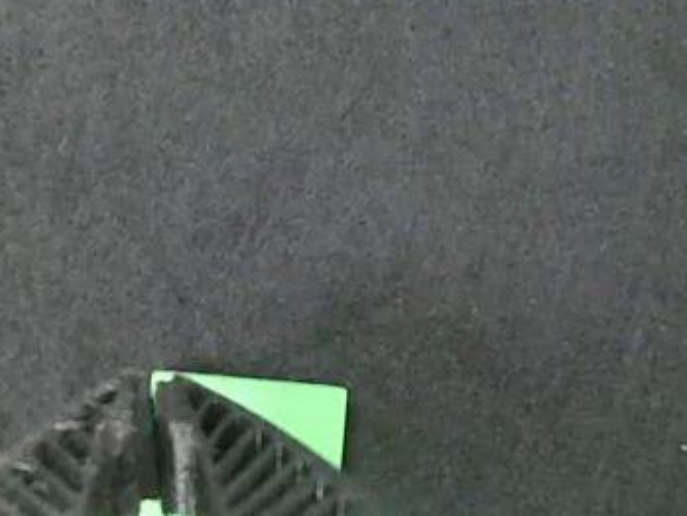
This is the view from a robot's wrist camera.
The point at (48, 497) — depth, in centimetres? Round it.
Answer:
10 cm.
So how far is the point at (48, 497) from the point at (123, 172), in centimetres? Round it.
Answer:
8 cm.
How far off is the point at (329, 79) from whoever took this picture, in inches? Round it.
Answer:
7 in.
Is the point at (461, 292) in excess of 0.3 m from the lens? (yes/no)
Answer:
No.
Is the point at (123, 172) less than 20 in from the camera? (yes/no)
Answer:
Yes.
